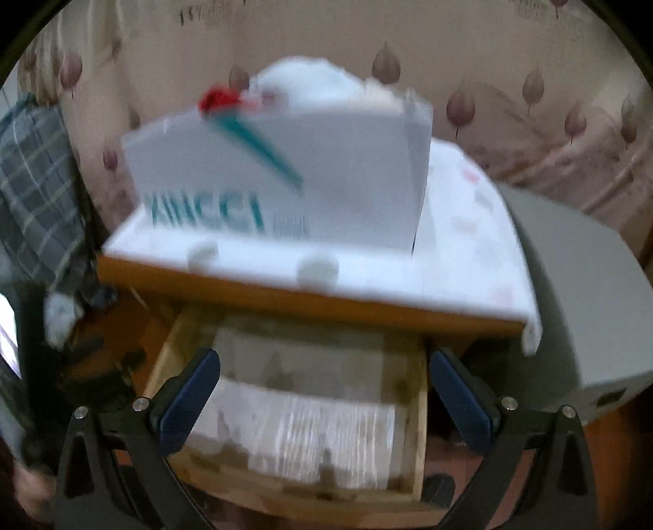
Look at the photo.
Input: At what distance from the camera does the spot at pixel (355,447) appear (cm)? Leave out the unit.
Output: 27.3
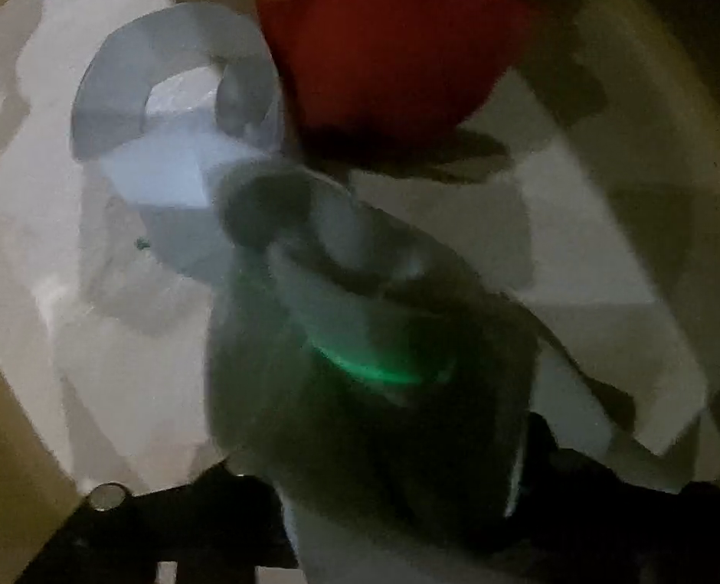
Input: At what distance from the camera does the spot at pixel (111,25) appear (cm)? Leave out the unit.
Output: 10.6
